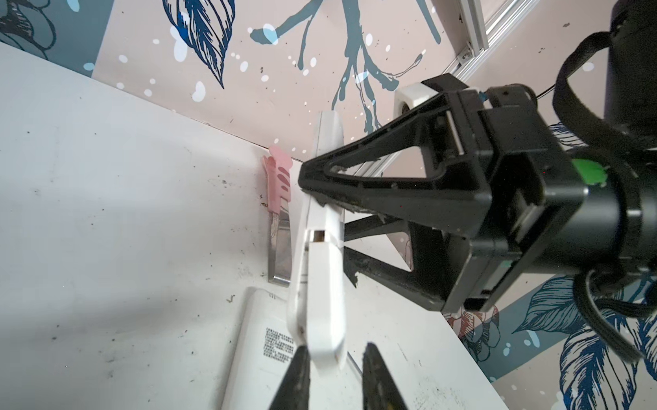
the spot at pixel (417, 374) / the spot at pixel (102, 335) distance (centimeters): 32.3
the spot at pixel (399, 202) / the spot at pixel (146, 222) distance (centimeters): 21.1
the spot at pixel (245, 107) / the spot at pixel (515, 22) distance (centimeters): 60.2
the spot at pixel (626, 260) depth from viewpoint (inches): 4.1
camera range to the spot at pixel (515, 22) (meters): 0.565
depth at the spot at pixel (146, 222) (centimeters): 22.0
